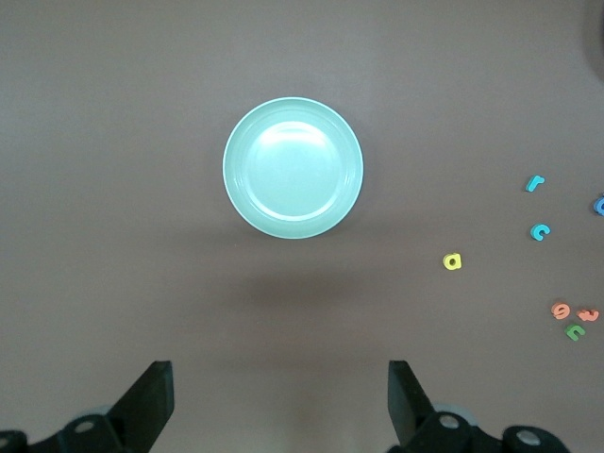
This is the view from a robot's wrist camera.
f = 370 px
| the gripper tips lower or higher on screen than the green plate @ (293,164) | Lower. |
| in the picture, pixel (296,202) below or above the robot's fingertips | Above. |
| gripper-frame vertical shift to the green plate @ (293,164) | Up 12.5 cm. |
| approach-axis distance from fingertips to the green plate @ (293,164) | 37.7 cm. |
